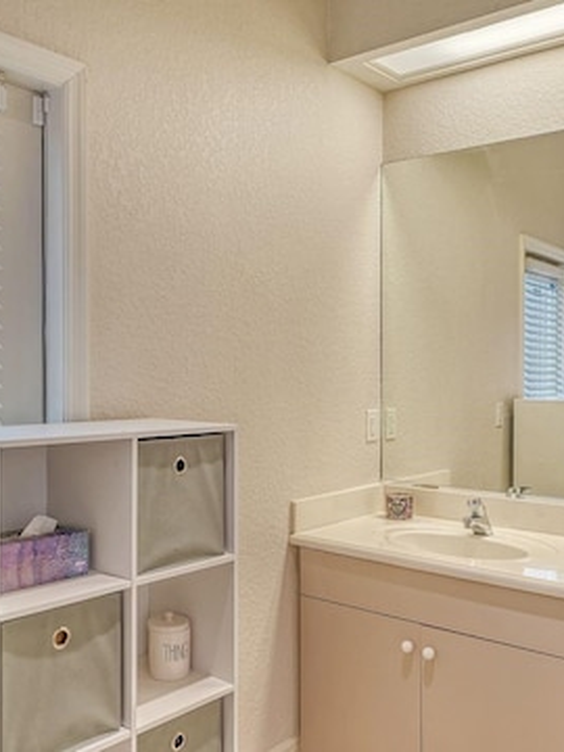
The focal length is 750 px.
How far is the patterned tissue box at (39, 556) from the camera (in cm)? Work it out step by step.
Opposite edges: (0, 564), (90, 552)
Real size: about 18.7 cm
Size in pixels = sqrt((90 - 0)^2 + (564 - 552)^2) = 91 px
Distance from the camera = focal length * real size / size in pixels = 750 * 18.7 / 91 = 154.1 cm
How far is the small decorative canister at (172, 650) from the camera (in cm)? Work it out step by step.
Opposite edges: (169, 610), (169, 681)
Real size: about 17.0 cm
Size in pixels = 681 - 610 = 71 px
Distance from the camera = focal length * real size / size in pixels = 750 * 17.0 / 71 = 179.6 cm
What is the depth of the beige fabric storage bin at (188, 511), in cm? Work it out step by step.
Opposite edges: (182, 435), (182, 562)
Real size: about 28.2 cm
Size in pixels = 562 - 435 = 127 px
Distance from the camera = focal length * real size / size in pixels = 750 * 28.2 / 127 = 166.5 cm
